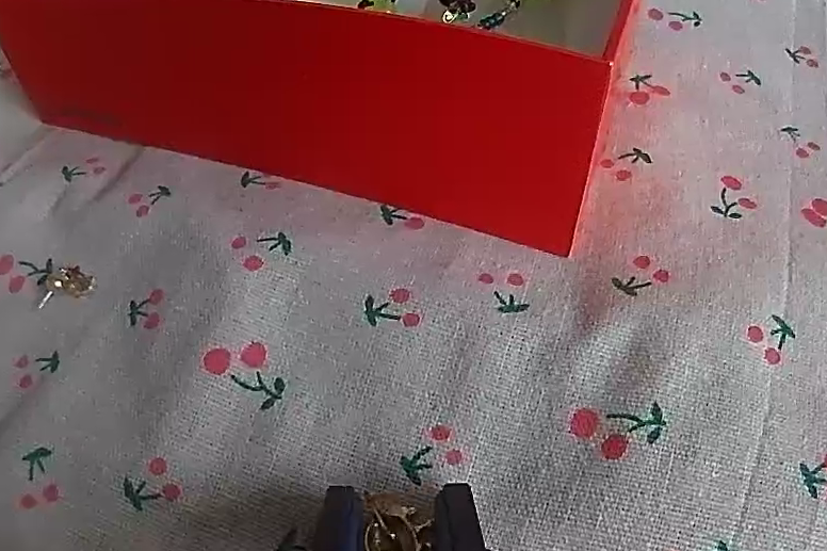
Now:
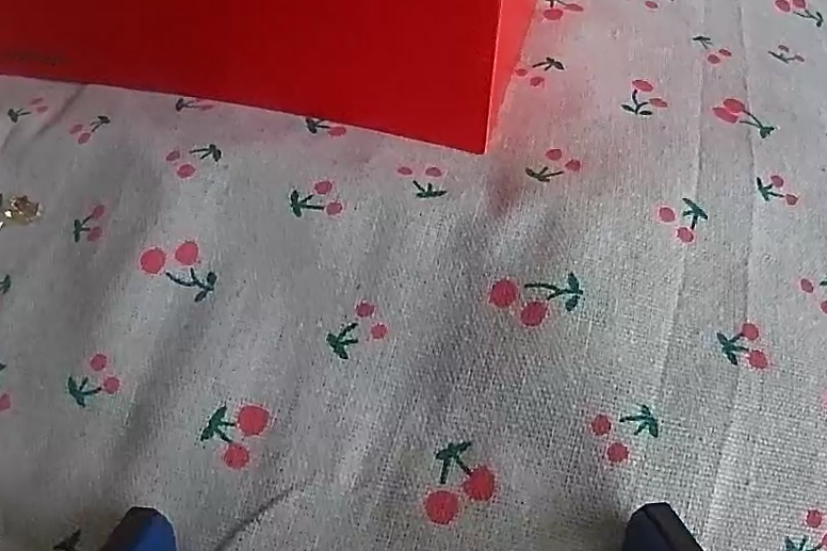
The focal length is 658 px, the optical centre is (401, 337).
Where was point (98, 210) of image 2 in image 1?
[156, 295]
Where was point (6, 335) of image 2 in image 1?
[53, 418]
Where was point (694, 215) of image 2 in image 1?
[782, 334]
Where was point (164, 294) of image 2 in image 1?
[228, 399]
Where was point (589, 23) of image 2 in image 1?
[677, 110]
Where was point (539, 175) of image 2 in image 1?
[626, 287]
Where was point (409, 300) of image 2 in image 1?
[487, 425]
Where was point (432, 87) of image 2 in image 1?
[521, 189]
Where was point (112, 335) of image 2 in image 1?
[171, 438]
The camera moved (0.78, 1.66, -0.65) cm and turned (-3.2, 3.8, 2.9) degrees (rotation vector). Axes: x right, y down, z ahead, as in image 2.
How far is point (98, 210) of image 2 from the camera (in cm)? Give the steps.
In image 1: (156, 295)
Lens distortion: too large to triangulate
Estimated depth ~ 15.2 cm
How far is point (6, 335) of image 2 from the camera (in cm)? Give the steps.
In image 1: (53, 418)
Lens distortion: too large to triangulate
Estimated depth ~ 13.8 cm
